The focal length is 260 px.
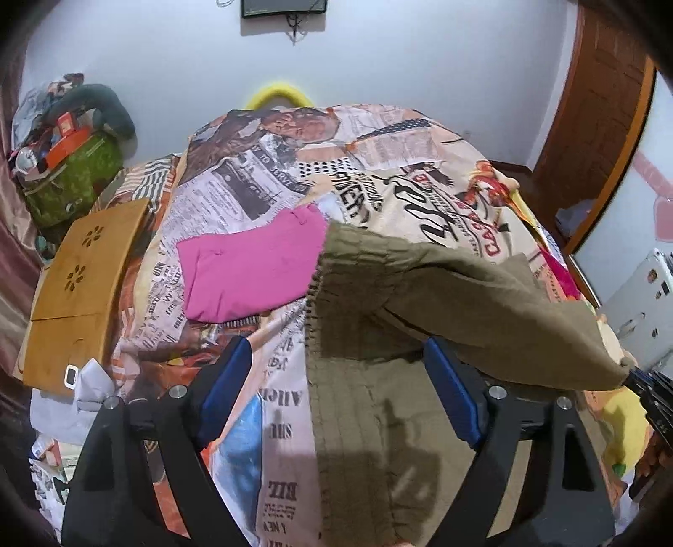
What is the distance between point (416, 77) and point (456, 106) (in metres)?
0.369

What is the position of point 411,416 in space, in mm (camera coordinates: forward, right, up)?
(176, 58, -115)

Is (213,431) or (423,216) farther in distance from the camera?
(423,216)

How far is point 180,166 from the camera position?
22.15 inches

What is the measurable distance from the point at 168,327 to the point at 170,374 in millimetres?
69

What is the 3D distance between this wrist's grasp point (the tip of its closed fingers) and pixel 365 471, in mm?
112

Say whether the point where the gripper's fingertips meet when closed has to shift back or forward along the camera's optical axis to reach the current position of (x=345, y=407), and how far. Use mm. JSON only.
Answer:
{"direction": "forward", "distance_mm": 54}

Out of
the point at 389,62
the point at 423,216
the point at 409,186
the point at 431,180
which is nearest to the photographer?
the point at 423,216

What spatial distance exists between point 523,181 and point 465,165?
189.2 cm

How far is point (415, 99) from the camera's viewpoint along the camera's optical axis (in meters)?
1.265

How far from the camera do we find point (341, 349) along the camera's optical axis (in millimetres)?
219

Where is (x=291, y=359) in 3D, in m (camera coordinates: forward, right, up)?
(0.252, -0.048, -0.090)

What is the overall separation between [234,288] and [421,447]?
1.002 feet

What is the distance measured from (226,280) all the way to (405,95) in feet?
4.875

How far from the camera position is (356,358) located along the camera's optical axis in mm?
219

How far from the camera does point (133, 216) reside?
48.5 cm

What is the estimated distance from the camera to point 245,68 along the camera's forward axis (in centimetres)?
94.7

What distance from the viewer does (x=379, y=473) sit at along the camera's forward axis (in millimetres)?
144

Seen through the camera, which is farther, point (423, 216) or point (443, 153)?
point (443, 153)

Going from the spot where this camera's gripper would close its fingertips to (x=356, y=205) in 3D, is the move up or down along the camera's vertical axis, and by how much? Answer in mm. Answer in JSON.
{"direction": "up", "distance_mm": 142}

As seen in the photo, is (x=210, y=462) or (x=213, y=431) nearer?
(x=213, y=431)

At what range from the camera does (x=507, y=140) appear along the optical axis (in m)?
1.585

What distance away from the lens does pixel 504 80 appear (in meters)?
1.146

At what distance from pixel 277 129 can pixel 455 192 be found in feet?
1.463

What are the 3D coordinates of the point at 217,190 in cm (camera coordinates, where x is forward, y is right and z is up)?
(47.0, -24.6, 16.4)

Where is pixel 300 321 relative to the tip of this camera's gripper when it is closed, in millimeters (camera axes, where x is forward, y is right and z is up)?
(190, -47, -28)

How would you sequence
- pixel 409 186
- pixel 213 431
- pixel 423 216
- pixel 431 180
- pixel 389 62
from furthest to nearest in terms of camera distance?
pixel 389 62 → pixel 431 180 → pixel 409 186 → pixel 423 216 → pixel 213 431
